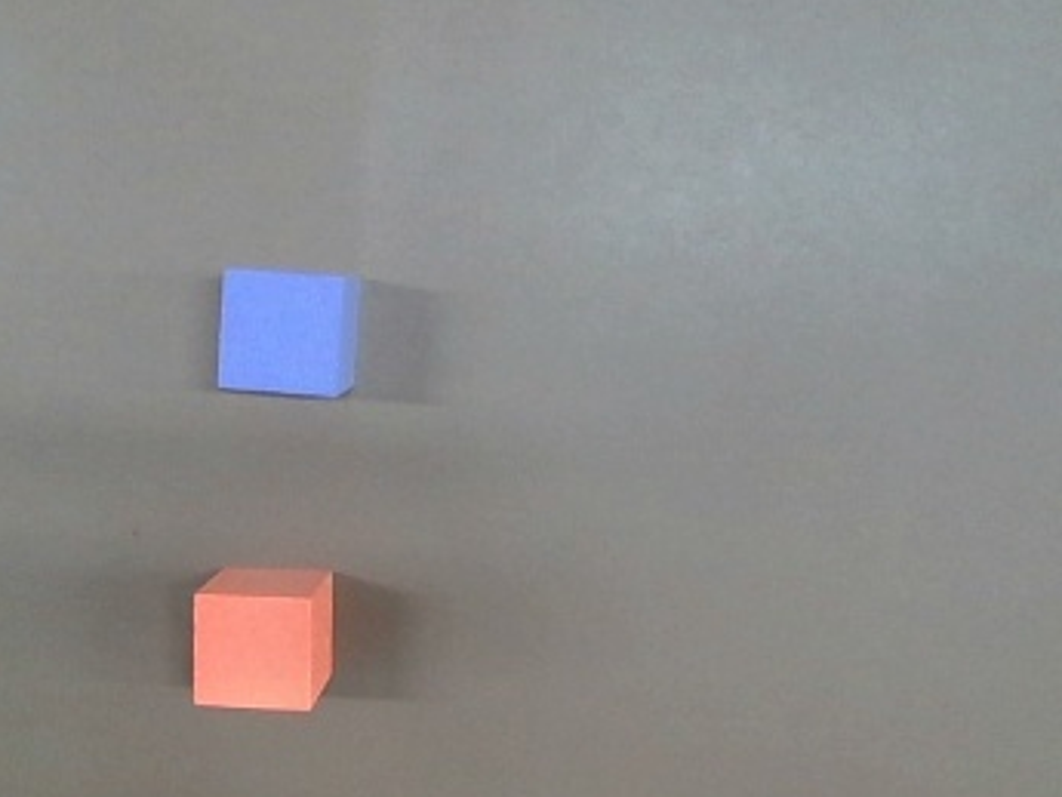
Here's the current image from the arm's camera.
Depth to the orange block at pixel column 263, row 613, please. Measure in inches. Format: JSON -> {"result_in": 24.1}
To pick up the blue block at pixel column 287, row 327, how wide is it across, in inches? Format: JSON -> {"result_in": 2.6}
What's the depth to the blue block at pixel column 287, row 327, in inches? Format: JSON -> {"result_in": 23.3}
